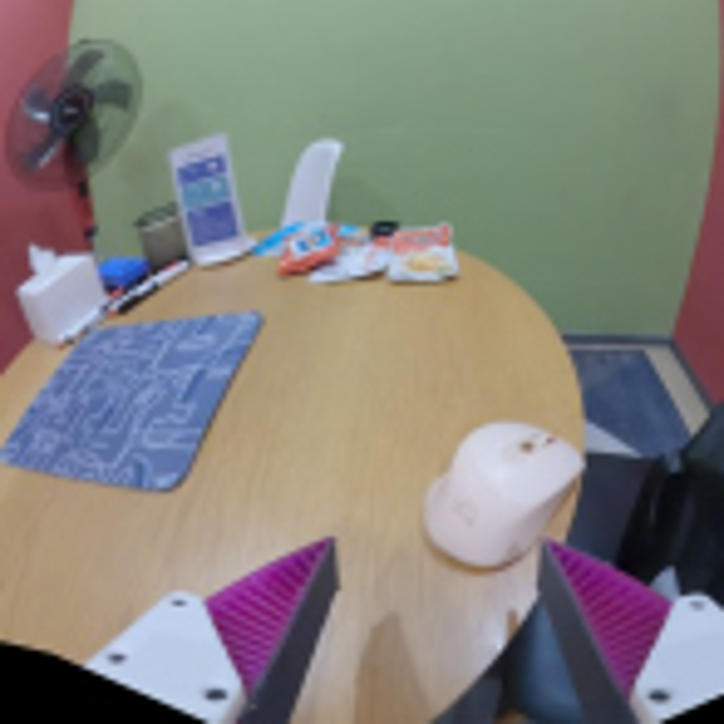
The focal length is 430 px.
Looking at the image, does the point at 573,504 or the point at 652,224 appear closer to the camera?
the point at 573,504

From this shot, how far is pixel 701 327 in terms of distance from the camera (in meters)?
1.193

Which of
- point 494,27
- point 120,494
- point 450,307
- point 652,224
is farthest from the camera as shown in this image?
point 652,224

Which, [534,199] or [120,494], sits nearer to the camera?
[120,494]

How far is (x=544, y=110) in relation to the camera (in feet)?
3.491

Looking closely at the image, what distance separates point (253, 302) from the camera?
0.518 metres

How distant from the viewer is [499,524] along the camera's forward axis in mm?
213

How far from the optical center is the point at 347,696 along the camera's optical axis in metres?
0.170

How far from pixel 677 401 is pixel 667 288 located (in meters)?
0.442

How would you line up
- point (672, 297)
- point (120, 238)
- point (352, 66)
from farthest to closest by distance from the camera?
point (120, 238) > point (672, 297) > point (352, 66)

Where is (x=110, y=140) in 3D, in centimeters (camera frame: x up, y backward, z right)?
(62.8, -93.1, -74.7)

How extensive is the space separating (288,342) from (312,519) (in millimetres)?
213

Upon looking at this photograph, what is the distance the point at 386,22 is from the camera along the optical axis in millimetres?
973

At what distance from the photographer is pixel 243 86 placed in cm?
113.9

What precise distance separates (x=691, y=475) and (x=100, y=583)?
1.701 ft

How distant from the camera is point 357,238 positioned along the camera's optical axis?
2.071 feet

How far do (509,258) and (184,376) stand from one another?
1.244m

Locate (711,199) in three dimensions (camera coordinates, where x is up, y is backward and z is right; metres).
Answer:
(0.601, -1.039, 1.167)

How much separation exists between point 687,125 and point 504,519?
1.492m

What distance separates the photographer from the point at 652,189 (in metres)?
1.118

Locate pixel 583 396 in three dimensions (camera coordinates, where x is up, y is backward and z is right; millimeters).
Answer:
(-111, -1325, 747)

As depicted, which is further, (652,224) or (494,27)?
(652,224)

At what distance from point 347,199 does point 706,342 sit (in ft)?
4.424
